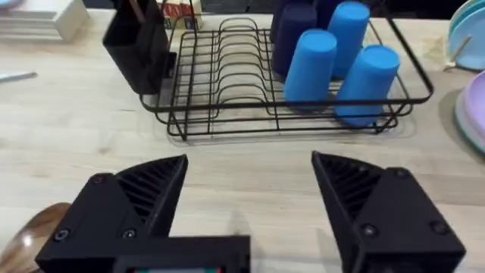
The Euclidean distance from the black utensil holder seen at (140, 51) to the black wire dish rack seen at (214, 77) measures 162 mm.
